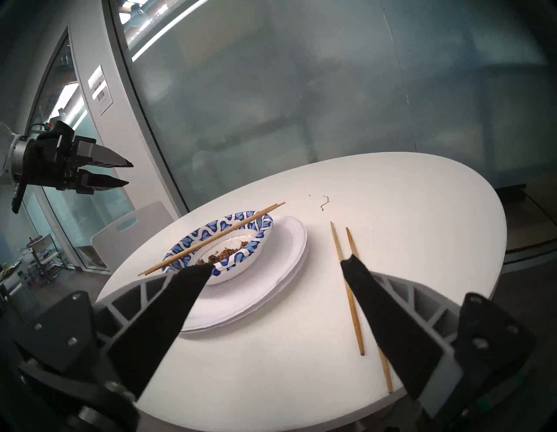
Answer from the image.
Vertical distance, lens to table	17.6 centimetres.
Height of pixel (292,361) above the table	0.0 centimetres.
